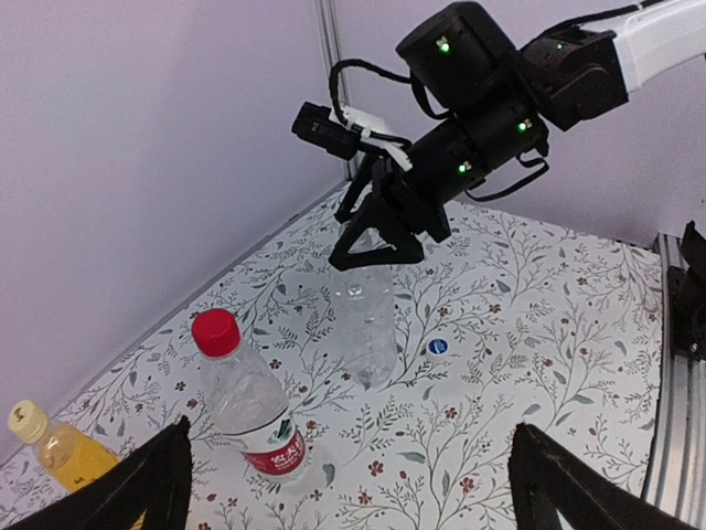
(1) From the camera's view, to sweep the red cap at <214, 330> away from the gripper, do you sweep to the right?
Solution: no
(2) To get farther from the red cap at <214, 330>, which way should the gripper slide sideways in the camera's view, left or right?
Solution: right
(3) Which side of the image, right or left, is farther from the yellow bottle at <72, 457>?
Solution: right
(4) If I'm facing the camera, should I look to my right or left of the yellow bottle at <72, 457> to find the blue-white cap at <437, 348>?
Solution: left
